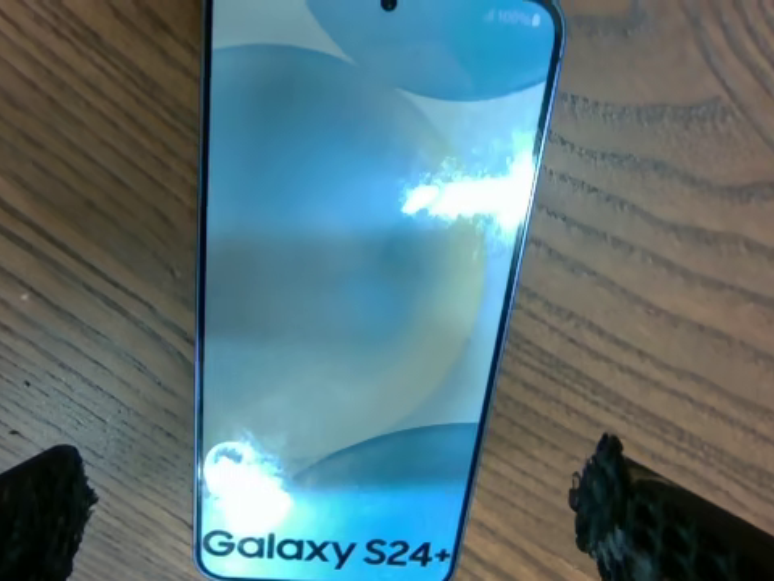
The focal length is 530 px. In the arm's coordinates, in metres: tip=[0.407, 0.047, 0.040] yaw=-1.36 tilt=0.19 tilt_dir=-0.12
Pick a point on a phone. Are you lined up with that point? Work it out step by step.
Phone: pixel (366, 276)
Where the gripper would land: (330, 386)
Offset right in the image ≈ 0.008 m
Offset up in the image ≈ 0.028 m
Image right, in the arm's axes = (cos(yaw), sin(yaw)) = (cos(-1.36), sin(-1.36)) = (0.209, -0.978)
Image up, in the arm's axes = (-sin(yaw), cos(yaw)) = (0.978, 0.209)
Move = offset right * image right + offset up * image up = 0.008 * (0.209, -0.978) + 0.028 * (0.978, 0.209) = (0.029, -0.002) m
Target = tip + move = (0.407, 0.047) + (0.029, -0.002) = (0.436, 0.045) m
Length of the move = sqrt(0.029^2 + (-0.002)^2) = 0.029 m
Lined up (within 0.02 m)? 0.029 >= 0.02, so no
